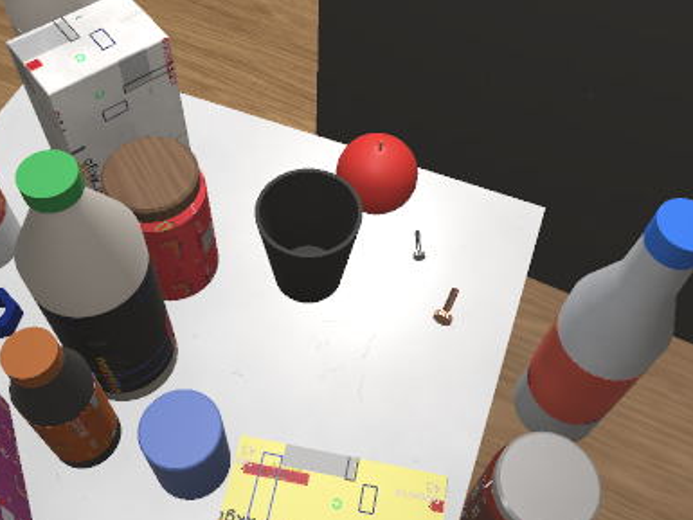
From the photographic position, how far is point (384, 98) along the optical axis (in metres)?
1.053

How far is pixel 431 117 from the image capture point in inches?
41.07

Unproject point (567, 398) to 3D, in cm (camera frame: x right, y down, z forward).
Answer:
(13.7, 8.5, 48.3)

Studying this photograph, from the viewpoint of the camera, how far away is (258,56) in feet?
6.059

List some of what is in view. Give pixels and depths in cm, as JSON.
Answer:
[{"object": "jar", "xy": [531, 504], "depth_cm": 41.7}, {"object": "cup", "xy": [308, 227], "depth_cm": 59.7}]

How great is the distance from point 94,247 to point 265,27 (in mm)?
1597

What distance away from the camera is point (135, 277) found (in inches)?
17.31

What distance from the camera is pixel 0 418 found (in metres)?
0.505

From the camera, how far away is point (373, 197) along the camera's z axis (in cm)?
59.6

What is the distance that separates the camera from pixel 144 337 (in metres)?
0.489

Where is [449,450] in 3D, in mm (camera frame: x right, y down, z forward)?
(71, 131, 538)

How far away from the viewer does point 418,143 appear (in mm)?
1095
